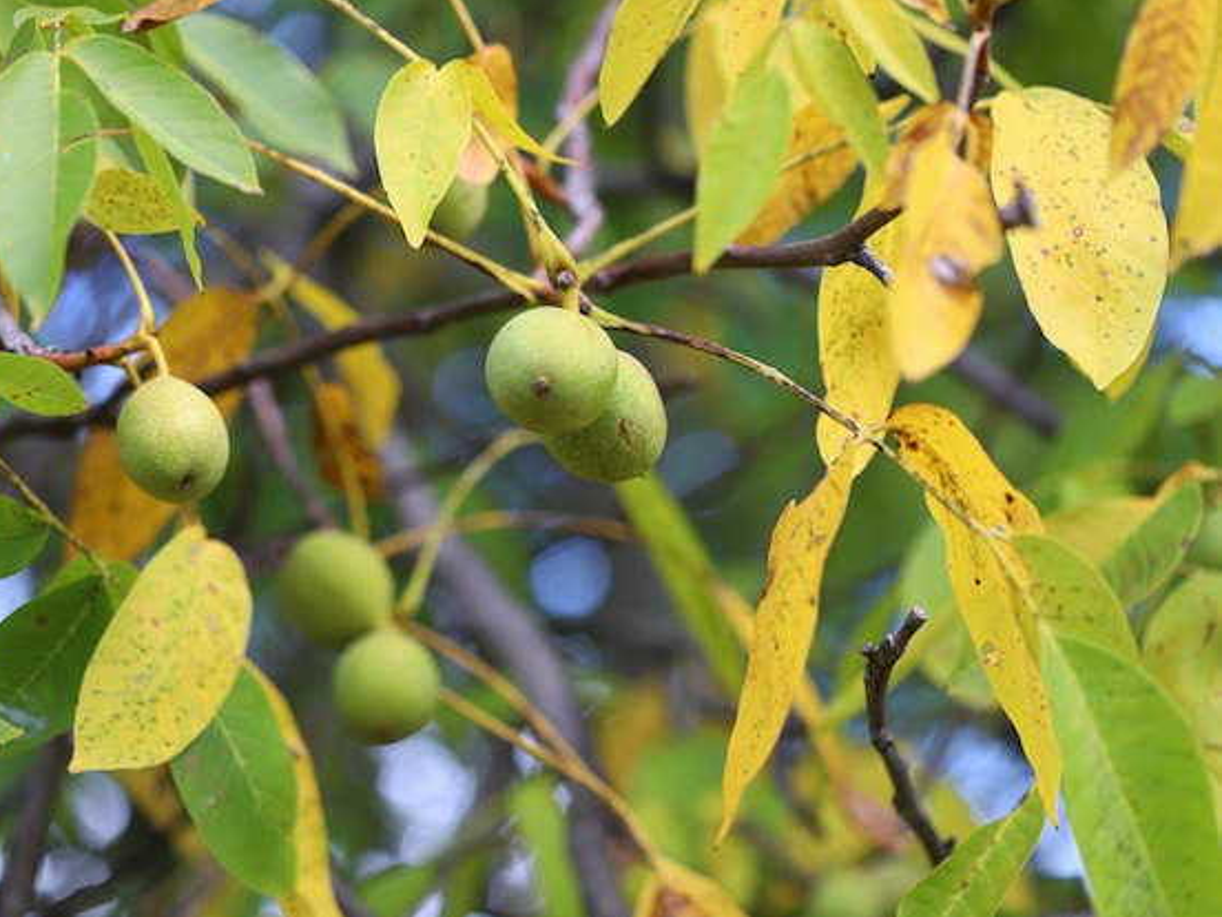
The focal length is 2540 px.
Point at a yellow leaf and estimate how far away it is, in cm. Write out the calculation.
Location: (988, 572)
Endpoints: (926, 404), (1054, 807)
Size in the image = √((1054 - 926)² + (807 - 404)²) = 423 px
Actual size ≈ 14.7 cm
Distance from the camera = focal length · actual size / size in the image = 2540 · 14.7 / 423 = 88.3 cm
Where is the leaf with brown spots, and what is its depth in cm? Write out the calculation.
Location: (164, 656)
Endpoints: (105, 767), (224, 543)
Size in the image = √((224 - 105)² + (767 - 543)²) = 254 px
Actual size ≈ 9.1 cm
Distance from the camera = focal length · actual size / size in the image = 2540 · 9.1 / 254 = 91.0 cm
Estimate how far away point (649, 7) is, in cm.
86.6
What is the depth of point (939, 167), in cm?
74.2
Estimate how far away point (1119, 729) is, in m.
0.80
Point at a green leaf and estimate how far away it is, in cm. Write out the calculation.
Location: (32, 173)
Endpoints: (34, 52), (34, 320)
Size in the image = 320 - 52 = 268 px
Actual size ≈ 8.2 cm
Distance from the camera = focal length · actual size / size in the image = 2540 · 8.2 / 268 = 77.7 cm
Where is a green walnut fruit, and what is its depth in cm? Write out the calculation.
Location: (550, 368)
Endpoints: (485, 362), (614, 375)
Size in the image = √((614 - 485)² + (375 - 362)²) = 130 px
Actual size ≈ 4.4 cm
Distance from the camera = focal length · actual size / size in the image = 2540 · 4.4 / 130 = 86.0 cm
